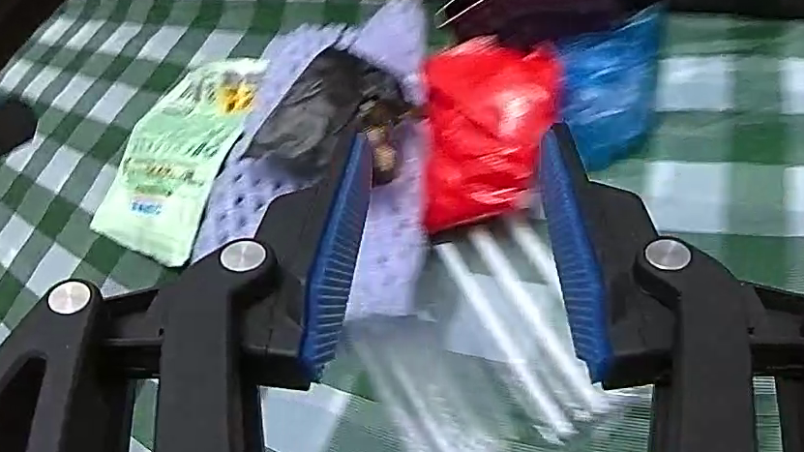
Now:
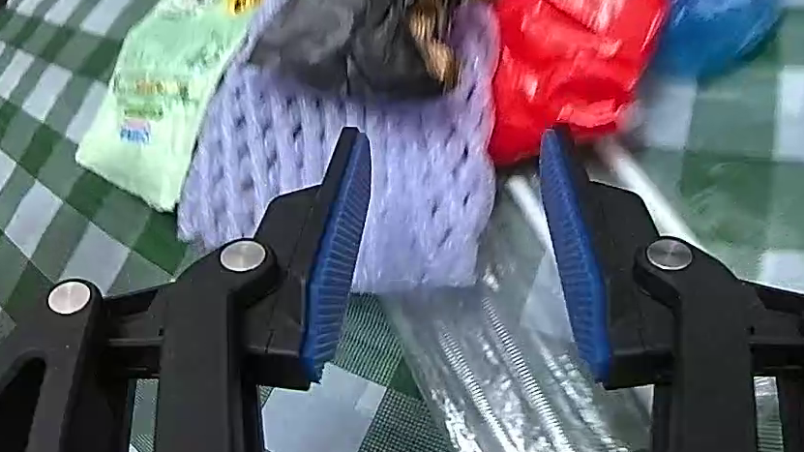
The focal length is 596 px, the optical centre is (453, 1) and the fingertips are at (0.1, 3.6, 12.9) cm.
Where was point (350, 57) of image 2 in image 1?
[322, 154]
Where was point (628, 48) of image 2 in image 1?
[522, 150]
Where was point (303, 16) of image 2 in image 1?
[287, 123]
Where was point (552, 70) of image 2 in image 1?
[466, 165]
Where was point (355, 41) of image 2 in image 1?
[325, 142]
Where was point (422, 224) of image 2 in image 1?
[372, 272]
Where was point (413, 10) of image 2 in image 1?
[367, 122]
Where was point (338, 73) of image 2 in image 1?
[312, 165]
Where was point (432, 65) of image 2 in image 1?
[381, 161]
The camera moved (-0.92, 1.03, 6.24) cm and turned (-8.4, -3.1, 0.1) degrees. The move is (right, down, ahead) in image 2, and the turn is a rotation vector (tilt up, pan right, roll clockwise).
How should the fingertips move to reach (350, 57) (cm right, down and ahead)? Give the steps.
Match in image 1: (322, 154)
Lens distortion: small
Without the rotation = (322, 154) rotated by (8.4, 3.1, -0.1) degrees = (359, 63)
Disparity in x = 359 - 350 = 9 px, too small to triangulate
Depth ≈ 15.5 cm
Right of the camera = (x - centre x) × depth / focal length = (350 - 453) × 15.5 / 596 = -2.7 cm
Down from the camera = (y - centre y) × depth / focal length = (57 - 1) × 15.5 / 596 = 1.5 cm
Offset = (right, down, depth) - fingertips = (-2.7, 1.5, 15.5) - (0.1, 3.6, 12.9) = (-2.8, -2.1, 2.6) cm
If I closed now, would that point be between the fingertips? no
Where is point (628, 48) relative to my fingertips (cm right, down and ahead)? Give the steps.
Match in image 1: (522, 150)
Lens distortion: small
Without the rotation = (522, 150) rotated by (8.4, 3.1, -0.1) degrees = (553, 60)
Disparity in x = 553 - 628 = -75 px
Pixels from centre = 553 - 453 = 100 px
Depth = (focal length × move right - pixels from centre × move ahead) / disparity = (596 × (-0.92) - 100 × 6.24) / (-75) = (-548.32 - 624) / (-75) = -1172.32 / (-75) = 15.6 cm
Right of the camera = (x - centre x) × depth / focal length = (628 - 453) × 15.6 / 596 = 4.6 cm
Down from the camera = (y - centre y) × depth / focal length = (48 - 1) × 15.6 / 596 = 1.2 cm
Offset = (right, down, depth) - fingertips = (4.6, 1.2, 15.6) - (0.1, 3.6, 12.9) = (4.5, -2.4, 2.7) cm
If I closed now, would that point be between the fingertips? no
